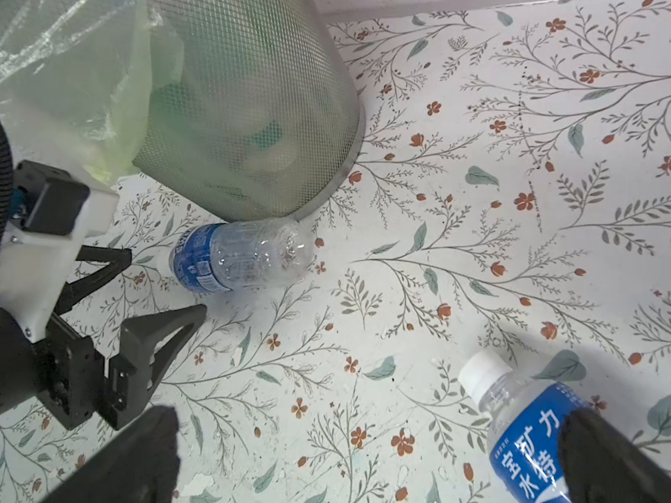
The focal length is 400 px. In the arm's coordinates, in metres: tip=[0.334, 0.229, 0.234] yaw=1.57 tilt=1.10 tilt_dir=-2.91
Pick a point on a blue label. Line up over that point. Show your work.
Blue label: at (525, 454)
Where the gripper would land: (497, 469)
Gap right in the picture ≈ 0.018 m
Gap up in the picture ≈ 0.005 m
Picture right, in the arm's axes = (cos(yaw), sin(yaw)) = (cos(1.57), sin(1.57)) = (0.001, 1.000)
Picture up, in the arm's axes = (-sin(yaw), cos(yaw)) = (-1.000, 0.001)
Move = gap right * picture right + gap up * picture up = 0.018 * (0.001, 1.000) + 0.005 * (-1.000, 0.001) = (-0.005, 0.018) m
Target = tip + move = (0.334, 0.229) + (-0.005, 0.018) = (0.329, 0.247) m
Distance to move = sqrt((-0.005)^2 + 0.018^2) = 0.019 m
Lined up before the move (within 0.02 m)? 0.019 < 0.02, so yes
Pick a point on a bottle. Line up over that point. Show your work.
Bottle: at (239, 255)
Where the gripper would land: (497, 469)
Gap right in the picture ≈ -0.206 m
Gap up in the picture ≈ 0.158 m
Picture right, in the arm's axes = (cos(yaw), sin(yaw)) = (cos(1.57), sin(1.57)) = (0.001, 1.000)
Picture up, in the arm's axes = (-sin(yaw), cos(yaw)) = (-1.000, 0.001)
Move = gap right * picture right + gap up * picture up = -0.206 * (0.001, 1.000) + 0.158 * (-1.000, 0.001) = (-0.158, -0.206) m
Target = tip + move = (0.334, 0.229) + (-0.158, -0.206) = (0.176, 0.023) m
Distance to move = sqrt((-0.158)^2 + (-0.206)^2) = 0.260 m
Lined up before the move (within 0.02 m)? 0.260 >= 0.02, so no
